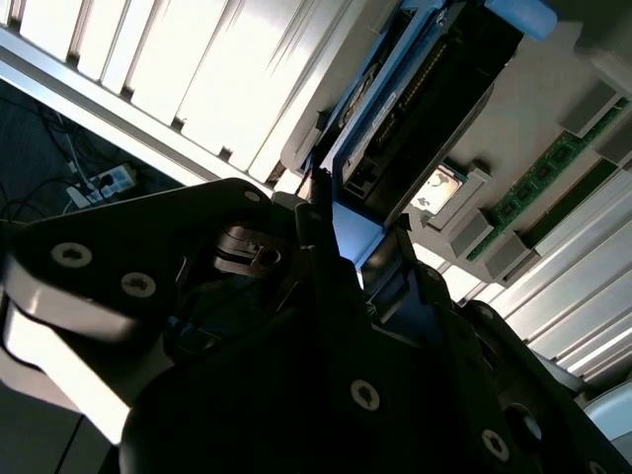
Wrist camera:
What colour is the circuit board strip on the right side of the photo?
The circuit board strip is green.
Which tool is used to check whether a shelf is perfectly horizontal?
A spirit level
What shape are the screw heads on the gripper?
Round
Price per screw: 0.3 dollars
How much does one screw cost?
One screw costs 0.3 dollars.
Is point (593, 261) less than 140 mm from the camera?
nope
Estimate the distance from the camera to the spot located at (434, 94).
Roughly 131 mm from the viewpoint.
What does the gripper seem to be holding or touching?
A blue and black computer part
